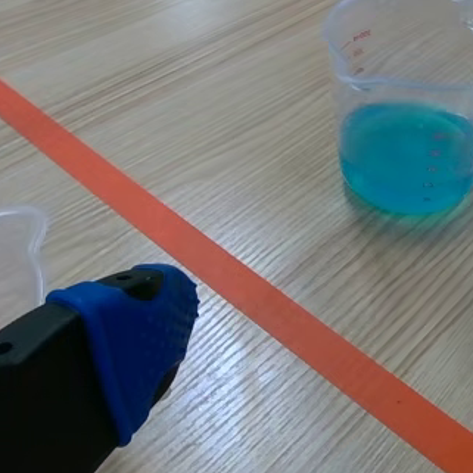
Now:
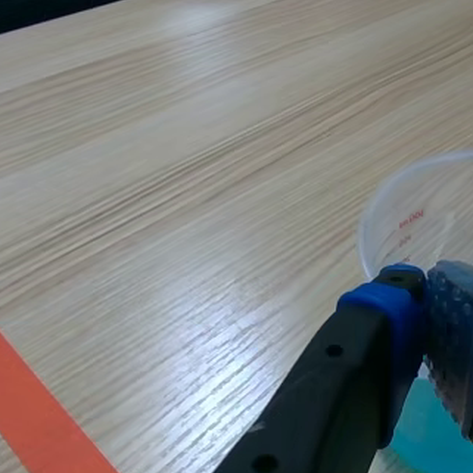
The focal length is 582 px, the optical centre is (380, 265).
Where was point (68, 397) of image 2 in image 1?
[136, 174]
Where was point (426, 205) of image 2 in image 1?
[371, 26]
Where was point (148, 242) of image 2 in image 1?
[178, 89]
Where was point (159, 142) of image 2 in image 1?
[178, 26]
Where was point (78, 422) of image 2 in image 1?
[145, 187]
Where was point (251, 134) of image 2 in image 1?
[249, 20]
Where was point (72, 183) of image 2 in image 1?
[116, 54]
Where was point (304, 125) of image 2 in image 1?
[290, 13]
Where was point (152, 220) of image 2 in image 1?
[180, 75]
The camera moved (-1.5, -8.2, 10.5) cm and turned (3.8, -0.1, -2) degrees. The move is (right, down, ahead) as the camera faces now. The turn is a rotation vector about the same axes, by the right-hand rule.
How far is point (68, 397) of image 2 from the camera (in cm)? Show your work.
Match in image 1: (136, 174)
Lens distortion: small
Without the rotation = (136, 174) rotated by (-3.8, 0.1, 2) degrees = (142, 205)
Disparity in y = 205 − 397 = -192 px
Pixels from centre = 205 − 265 = -60 px
Depth = (focal length × move down − pixels from centre × move ahead) ÷ disparity = (582 × (-8.2) − (-60) × 10.5) ÷ (-192) = (-4772.4 − (-630)) ÷ (-192) = -4142.4 ÷ (-192) = 21.6 cm
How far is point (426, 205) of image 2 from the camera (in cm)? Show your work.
Match in image 1: (371, 26)
Lens distortion: small
Without the rotation = (371, 26) rotated by (-3.8, 0.1, 2) degrees = (380, 70)
Disparity in y = 70 − 205 = -135 px
Pixels from centre = 70 − 265 = -195 px
Depth = (focal length × move down − pixels from centre × move ahead) ÷ disparity = (582 × (-8.2) − (-195) × 10.5) ÷ (-135) = (-4772.4 − (-2047.5)) ÷ (-135) = -2724.9 ÷ (-135) = 20.2 cm
